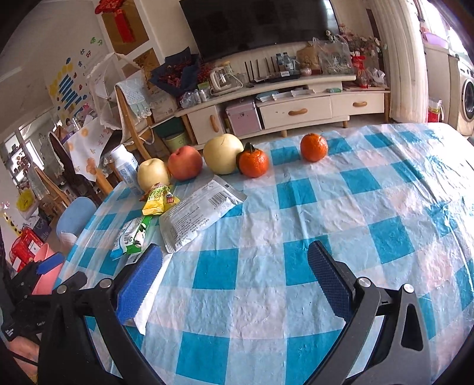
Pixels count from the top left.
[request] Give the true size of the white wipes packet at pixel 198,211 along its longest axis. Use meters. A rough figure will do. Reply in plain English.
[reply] Based on the photo, the length of the white wipes packet at pixel 198,211 is estimated at 0.14 metres.
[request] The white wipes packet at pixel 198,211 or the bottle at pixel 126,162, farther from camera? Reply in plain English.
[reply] Of the white wipes packet at pixel 198,211 and the bottle at pixel 126,162, the more distant from the viewpoint is the bottle.
